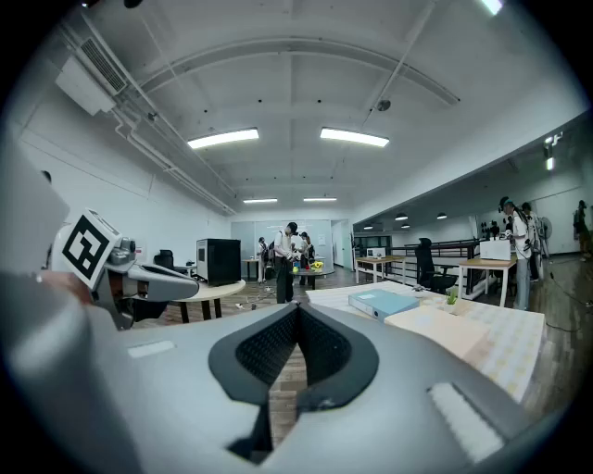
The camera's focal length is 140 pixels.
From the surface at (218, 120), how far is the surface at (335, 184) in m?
4.30
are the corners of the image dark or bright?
dark, heavy fisheye vignetting
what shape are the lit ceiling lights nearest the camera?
They're long, thin rectangles.
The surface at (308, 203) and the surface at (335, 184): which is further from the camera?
surface at (308, 203)
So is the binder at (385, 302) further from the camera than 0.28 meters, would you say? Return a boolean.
True
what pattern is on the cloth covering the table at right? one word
Checkered
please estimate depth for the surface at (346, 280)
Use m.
4.40
